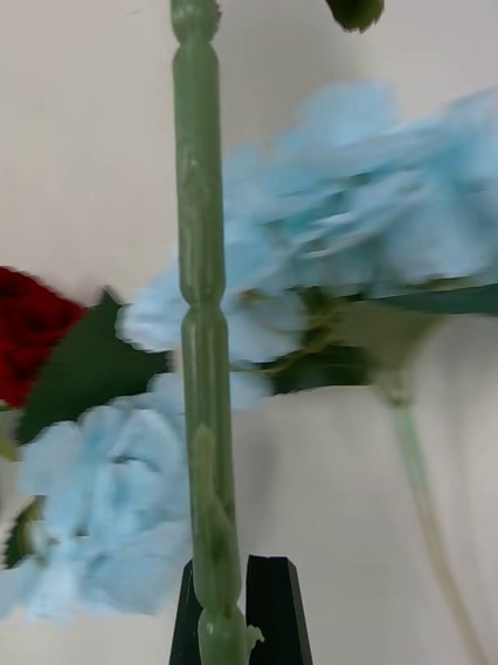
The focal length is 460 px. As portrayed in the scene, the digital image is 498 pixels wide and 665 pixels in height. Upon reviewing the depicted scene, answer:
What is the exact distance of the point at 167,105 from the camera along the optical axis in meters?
0.252

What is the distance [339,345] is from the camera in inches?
6.90

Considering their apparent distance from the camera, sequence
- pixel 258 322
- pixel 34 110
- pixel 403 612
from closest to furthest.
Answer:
pixel 258 322 < pixel 403 612 < pixel 34 110

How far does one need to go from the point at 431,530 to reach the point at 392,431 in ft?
0.161

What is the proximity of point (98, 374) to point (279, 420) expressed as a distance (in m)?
0.095

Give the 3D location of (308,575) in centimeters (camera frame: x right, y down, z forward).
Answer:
(3.1, 13.0, 24.2)

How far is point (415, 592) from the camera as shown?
218mm

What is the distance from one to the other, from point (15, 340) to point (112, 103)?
14.8 cm

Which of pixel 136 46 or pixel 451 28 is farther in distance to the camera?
pixel 136 46

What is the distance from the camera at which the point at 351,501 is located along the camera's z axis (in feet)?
0.748

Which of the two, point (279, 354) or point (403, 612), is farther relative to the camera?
point (403, 612)

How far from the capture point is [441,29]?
7.56 inches

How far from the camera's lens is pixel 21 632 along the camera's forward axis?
36.0 cm

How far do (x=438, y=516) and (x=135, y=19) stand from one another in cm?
30.3

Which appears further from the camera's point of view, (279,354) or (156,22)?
(156,22)

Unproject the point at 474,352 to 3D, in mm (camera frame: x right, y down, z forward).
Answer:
(96, 9, 198)

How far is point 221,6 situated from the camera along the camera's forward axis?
0.232m

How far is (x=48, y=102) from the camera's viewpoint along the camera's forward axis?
11.41 inches

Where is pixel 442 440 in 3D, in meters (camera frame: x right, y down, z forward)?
(0.086, 0.048, 0.207)

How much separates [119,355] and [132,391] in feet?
0.083

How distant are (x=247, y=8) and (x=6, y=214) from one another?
20.7 centimetres

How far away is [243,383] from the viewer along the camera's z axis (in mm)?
178

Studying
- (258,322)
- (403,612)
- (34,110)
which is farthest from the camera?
(34,110)
